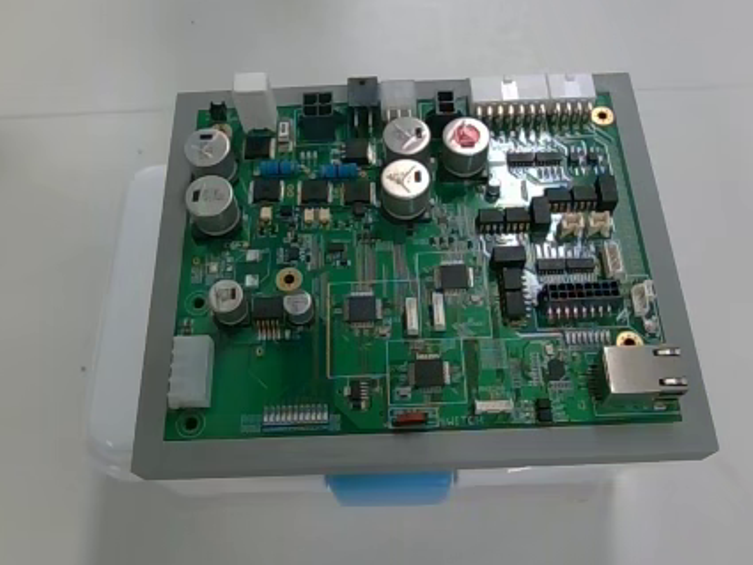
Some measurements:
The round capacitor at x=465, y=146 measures 1.6cm across.
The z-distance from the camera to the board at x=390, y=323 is 24.5cm.
